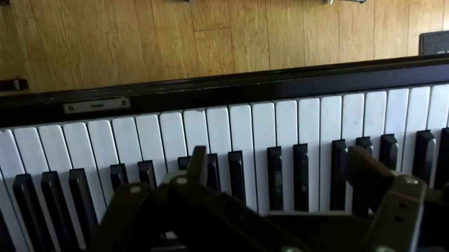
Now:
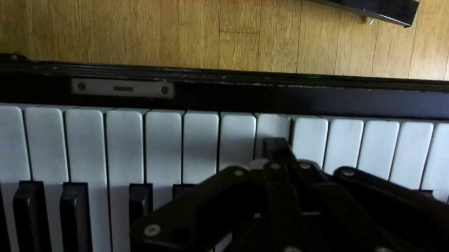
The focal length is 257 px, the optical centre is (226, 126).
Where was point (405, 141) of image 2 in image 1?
[281, 114]
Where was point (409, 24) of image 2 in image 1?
[364, 0]
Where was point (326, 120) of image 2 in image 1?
[226, 108]
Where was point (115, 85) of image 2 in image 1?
[92, 104]
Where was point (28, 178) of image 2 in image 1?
[47, 170]
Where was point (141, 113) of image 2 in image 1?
[109, 120]
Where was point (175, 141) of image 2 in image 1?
[133, 134]
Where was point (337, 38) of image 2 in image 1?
[303, 21]
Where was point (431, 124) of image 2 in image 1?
[296, 101]
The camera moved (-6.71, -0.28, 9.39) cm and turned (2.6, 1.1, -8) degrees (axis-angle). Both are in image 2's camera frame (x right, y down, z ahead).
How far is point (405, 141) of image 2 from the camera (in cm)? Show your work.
Same point in image 1: (281, 114)
Lens distortion: small
Without the rotation = (281, 114) rotated by (-2.6, -1.1, 8) degrees = (276, 133)
Parallax in x = 276 - 405 = -129 px
Pixels from centre = 276 - 226 = 50 px
Depth = (focal length × move right - pixels from centre × move ahead) / parallax = (257 × (-6.71) - 50 × 9.39) / (-129) = (-1724.47 - 469.5) / (-129) = -2193.97 / (-129) = 17.0 cm
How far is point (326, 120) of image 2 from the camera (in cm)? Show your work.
Same point in image 1: (226, 108)
Lens distortion: small
Without the rotation = (226, 108) rotated by (-2.6, -1.1, 8) degrees = (223, 119)
Parallax in x = 223 - 326 = -103 px
Pixels from centre = 223 - 226 = -3 px
Depth = (focal length × move right - pixels from centre × move ahead) / parallax = (257 × (-6.71) - (-3) × 9.39) / (-103) = (-1724.47 - (-28.17)) / (-103) = -1696.3 / (-103) = 16.5 cm
